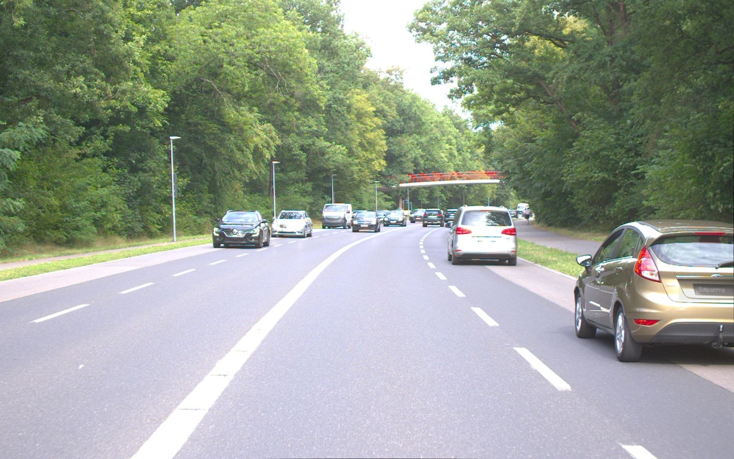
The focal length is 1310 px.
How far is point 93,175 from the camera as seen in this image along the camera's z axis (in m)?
57.5

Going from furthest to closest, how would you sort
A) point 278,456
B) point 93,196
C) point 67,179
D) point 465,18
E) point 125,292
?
point 465,18
point 93,196
point 67,179
point 125,292
point 278,456

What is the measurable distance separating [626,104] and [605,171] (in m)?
10.7

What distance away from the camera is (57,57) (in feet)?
159

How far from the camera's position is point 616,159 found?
63380 mm

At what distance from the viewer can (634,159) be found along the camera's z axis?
62917 millimetres

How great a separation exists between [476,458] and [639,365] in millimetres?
5389

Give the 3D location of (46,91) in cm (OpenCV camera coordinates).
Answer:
(-1155, -480, 4755)

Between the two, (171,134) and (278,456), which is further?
(171,134)

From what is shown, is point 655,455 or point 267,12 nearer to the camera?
point 655,455

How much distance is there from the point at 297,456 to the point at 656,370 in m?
5.47

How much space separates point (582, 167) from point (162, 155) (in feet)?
70.6

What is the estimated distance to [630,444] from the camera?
8.66 m

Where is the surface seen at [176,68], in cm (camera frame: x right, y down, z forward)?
(-1045, -858, 7256)

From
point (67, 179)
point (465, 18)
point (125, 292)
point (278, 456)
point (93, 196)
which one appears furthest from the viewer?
point (465, 18)

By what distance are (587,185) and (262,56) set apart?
19431 mm

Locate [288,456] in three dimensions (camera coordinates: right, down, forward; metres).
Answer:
(-0.47, 1.43, 8.15)

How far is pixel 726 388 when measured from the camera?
11.6 m

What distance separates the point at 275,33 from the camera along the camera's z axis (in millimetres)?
71770

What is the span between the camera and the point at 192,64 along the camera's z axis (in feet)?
238

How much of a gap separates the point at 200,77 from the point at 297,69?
17.9 feet

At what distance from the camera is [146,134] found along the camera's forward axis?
73160mm

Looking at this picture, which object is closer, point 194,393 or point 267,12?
point 194,393
